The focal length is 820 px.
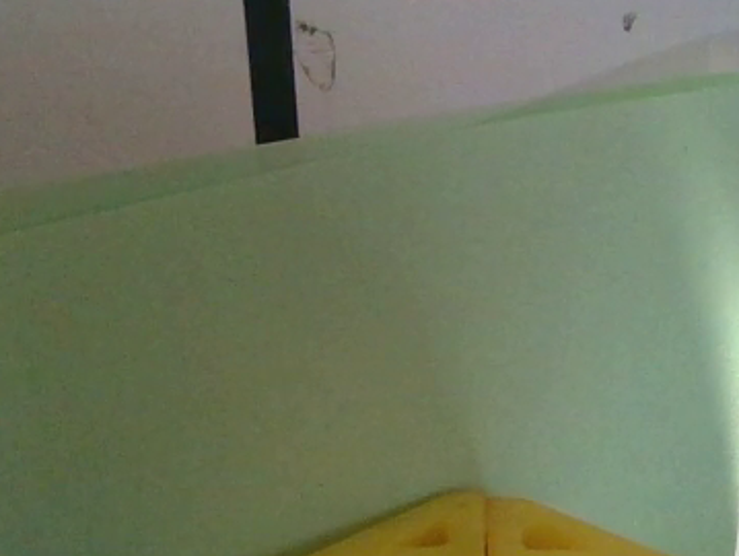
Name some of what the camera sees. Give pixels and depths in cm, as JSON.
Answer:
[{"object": "paper", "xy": [324, 340], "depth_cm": 7.6}]

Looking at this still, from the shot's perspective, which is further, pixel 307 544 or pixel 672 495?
pixel 672 495

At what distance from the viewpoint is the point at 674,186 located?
100mm

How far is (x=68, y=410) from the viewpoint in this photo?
65mm

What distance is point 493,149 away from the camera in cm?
8.2

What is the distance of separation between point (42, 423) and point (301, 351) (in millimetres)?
22

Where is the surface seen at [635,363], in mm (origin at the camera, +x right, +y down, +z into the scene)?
(35, 11, 104)

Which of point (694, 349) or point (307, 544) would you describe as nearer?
point (307, 544)

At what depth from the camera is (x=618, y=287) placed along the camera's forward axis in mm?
99

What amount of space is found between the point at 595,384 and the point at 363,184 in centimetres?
4.5

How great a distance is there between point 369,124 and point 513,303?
1.10 inches

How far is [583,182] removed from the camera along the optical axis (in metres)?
0.091

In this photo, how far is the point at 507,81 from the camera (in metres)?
0.080

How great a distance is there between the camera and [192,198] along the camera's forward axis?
0.216ft

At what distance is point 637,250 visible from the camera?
99 mm

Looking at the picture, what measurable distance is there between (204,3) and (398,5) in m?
0.018

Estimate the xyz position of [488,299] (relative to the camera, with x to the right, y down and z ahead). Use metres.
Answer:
(0.013, 0.002, 0.087)

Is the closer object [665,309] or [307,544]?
[307,544]
